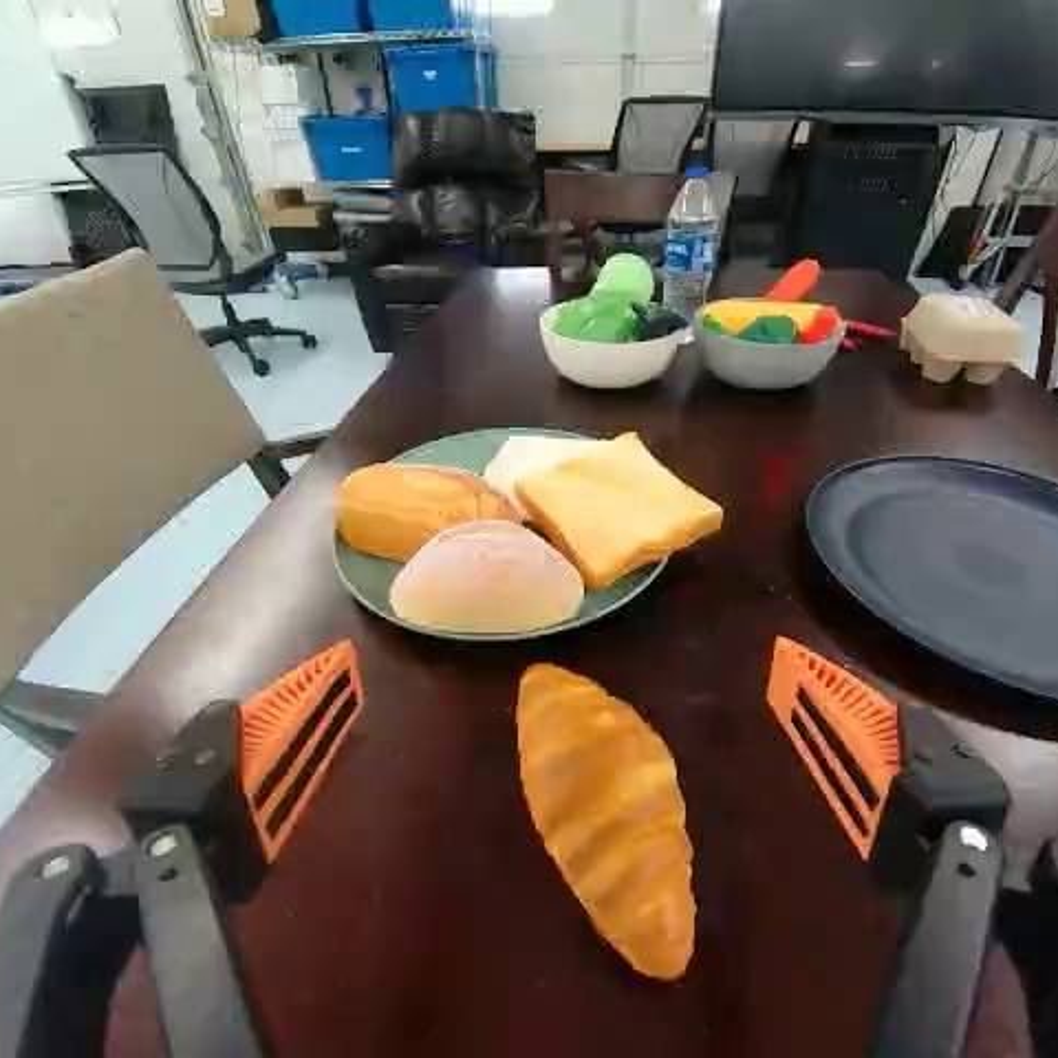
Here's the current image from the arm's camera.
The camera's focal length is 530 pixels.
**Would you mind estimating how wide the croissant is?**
The width of the croissant is 6.2 centimetres.

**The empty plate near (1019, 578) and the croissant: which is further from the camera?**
Checking the empty plate near (1019, 578) against the croissant, the farther from the camera turns out to be the empty plate.

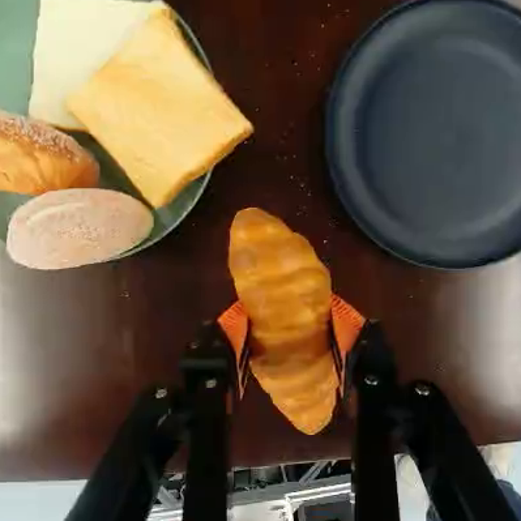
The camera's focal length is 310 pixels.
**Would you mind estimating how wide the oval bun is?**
The width of the oval bun is 6.2 centimetres.

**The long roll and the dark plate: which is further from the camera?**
Checking the long roll against the dark plate, the farther from the camera turns out to be the dark plate.

